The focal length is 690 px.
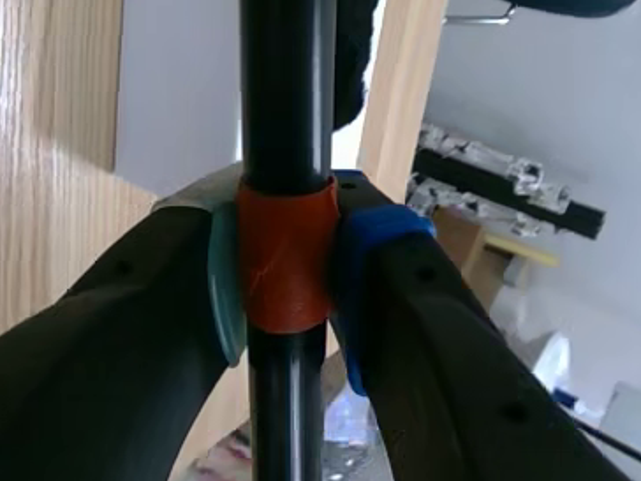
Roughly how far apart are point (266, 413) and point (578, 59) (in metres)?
1.72

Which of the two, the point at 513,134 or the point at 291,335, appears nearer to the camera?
the point at 291,335

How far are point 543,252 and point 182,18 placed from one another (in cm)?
225.2

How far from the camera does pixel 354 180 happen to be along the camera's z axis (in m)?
0.12

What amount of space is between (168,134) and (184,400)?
242mm

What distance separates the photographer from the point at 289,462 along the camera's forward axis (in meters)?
0.12

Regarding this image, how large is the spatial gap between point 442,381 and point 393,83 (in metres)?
0.52

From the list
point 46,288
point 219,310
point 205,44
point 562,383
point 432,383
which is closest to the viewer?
point 432,383

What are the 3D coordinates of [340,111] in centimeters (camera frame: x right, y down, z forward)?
(1.0, -6.4, 33.7)

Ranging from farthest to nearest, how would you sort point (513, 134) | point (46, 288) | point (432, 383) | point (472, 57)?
point (513, 134) → point (472, 57) → point (46, 288) → point (432, 383)

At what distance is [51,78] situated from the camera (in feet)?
0.99

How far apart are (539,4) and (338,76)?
74.2 cm

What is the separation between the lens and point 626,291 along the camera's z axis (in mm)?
2319

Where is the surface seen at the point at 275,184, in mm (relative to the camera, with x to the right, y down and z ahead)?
(-6, -8, 100)

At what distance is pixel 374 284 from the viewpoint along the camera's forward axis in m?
0.10

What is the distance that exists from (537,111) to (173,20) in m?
1.71

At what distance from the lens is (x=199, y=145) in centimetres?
31.1

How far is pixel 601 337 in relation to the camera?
2499 mm

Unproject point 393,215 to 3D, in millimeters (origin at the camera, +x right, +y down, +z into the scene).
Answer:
(11, -4, 102)

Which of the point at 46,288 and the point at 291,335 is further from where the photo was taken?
the point at 46,288

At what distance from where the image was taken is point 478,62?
71.45 inches

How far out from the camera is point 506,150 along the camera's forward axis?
79.48 inches

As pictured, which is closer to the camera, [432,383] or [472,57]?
[432,383]
